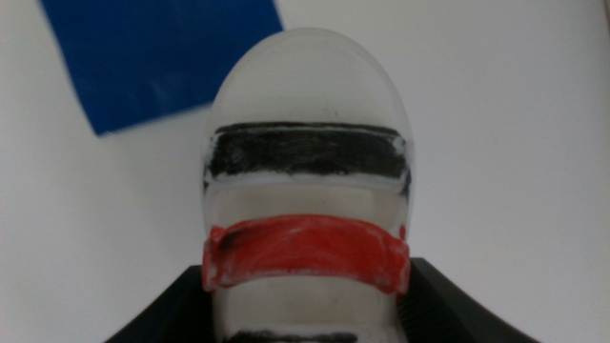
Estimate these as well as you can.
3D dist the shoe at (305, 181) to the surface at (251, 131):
16 millimetres
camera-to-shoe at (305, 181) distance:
91 millimetres
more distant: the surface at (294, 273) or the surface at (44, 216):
the surface at (44, 216)
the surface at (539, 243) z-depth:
285 millimetres
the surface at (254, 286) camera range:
86 millimetres
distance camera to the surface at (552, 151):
276 millimetres
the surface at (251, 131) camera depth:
95 millimetres
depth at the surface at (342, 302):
85 millimetres
